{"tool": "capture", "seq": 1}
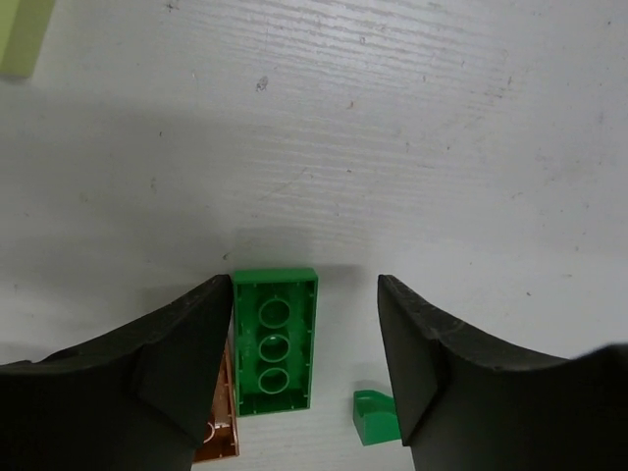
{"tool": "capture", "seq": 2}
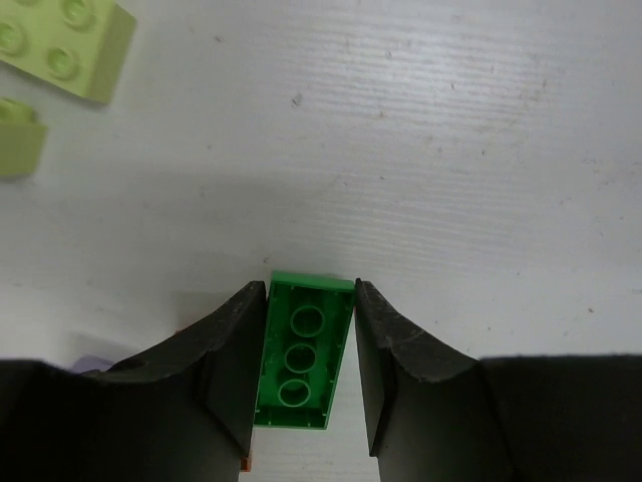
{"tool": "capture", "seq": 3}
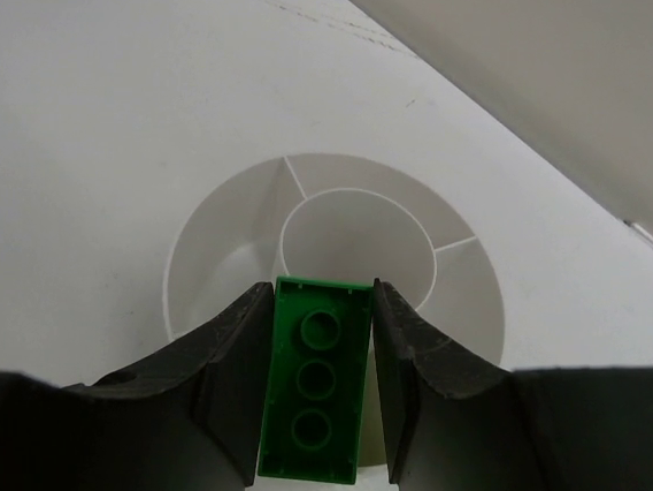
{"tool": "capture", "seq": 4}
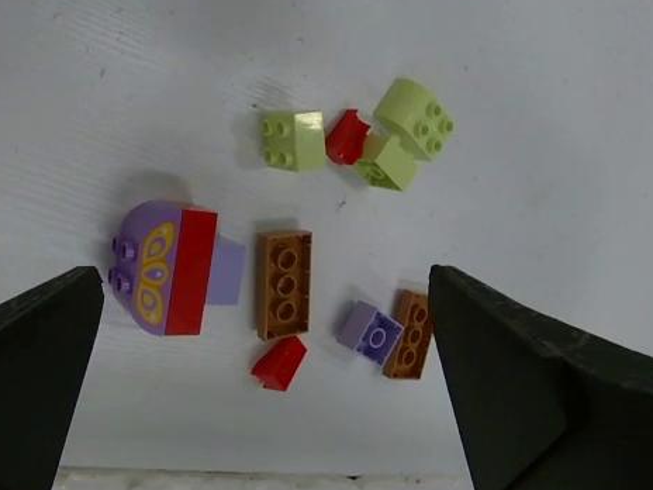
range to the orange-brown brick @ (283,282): 0.335 m
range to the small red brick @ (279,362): 0.335 m
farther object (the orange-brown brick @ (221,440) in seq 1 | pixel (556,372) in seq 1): the orange-brown brick @ (221,440) in seq 1
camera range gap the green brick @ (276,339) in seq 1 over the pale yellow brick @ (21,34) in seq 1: 0.052 m
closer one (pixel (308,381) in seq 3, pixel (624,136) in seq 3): pixel (308,381) in seq 3
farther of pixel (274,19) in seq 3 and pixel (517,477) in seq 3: pixel (274,19) in seq 3
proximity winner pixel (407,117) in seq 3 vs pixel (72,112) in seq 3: pixel (72,112) in seq 3
